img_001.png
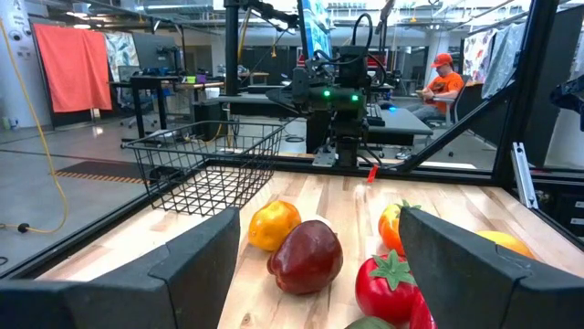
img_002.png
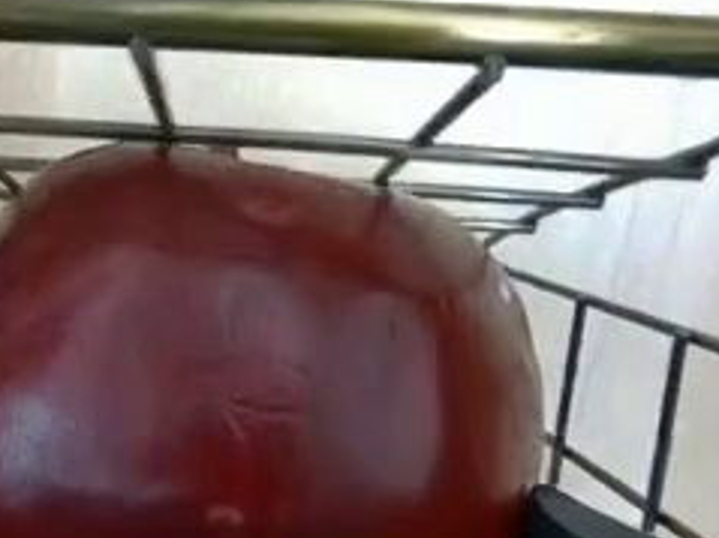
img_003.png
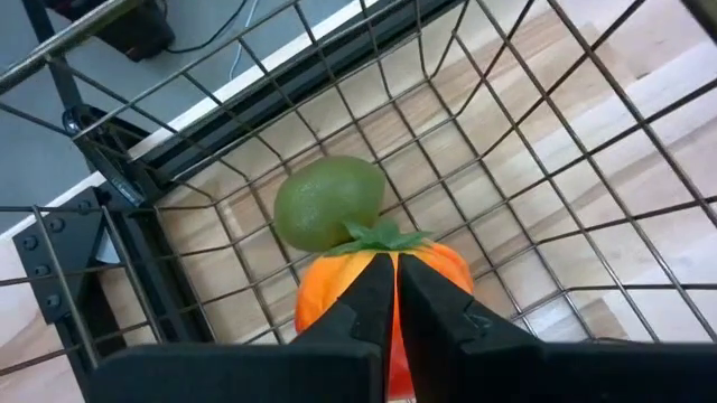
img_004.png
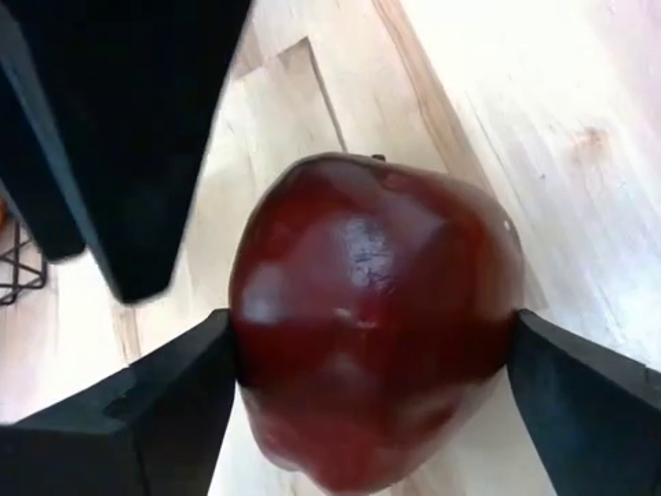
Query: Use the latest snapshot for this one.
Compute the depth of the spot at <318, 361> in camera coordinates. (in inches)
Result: 3.5 inches
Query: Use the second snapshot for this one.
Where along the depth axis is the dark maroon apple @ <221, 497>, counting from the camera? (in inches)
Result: 3.3 inches
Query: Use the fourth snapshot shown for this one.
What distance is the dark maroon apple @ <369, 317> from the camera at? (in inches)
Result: 3.3 inches
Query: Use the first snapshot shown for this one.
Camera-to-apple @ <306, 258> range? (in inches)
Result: 12.6 inches
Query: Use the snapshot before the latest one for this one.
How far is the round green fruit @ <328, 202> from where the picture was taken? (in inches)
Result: 6.8 inches
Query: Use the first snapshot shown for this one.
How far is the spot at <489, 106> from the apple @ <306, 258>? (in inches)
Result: 22.3 inches
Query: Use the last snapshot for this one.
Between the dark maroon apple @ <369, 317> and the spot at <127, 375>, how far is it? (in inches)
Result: 1.7 inches
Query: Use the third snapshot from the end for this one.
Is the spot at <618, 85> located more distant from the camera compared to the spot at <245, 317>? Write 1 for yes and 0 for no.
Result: 1
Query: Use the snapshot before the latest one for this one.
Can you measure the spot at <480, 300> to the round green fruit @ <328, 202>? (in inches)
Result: 3.9 inches
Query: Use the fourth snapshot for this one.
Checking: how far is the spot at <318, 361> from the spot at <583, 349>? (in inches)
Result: 2.0 inches
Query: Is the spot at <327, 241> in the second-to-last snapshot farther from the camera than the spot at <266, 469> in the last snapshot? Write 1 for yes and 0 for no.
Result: 1
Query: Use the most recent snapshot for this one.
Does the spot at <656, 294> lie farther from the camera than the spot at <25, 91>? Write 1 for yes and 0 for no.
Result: 1
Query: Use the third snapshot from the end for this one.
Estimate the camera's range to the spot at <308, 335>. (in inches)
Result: 3.5 inches
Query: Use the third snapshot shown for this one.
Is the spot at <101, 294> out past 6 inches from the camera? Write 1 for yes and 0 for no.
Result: 1
